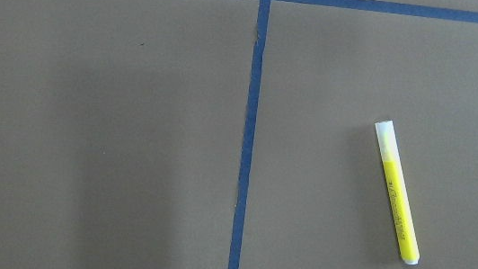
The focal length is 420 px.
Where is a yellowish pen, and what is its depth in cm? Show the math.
Location: (385, 131)
Edge pixels: (383, 121), (411, 263)
Apparent span = sqrt((411 - 383)^2 + (263 - 121)^2) = 145 px
Real span ≈ 13.4 cm
Distance from the camera = focal length * real span / apparent span = 420 * 13.4 / 145 = 38.8 cm
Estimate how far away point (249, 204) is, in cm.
39.0
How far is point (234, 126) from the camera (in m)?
0.39
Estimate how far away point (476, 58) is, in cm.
39.0
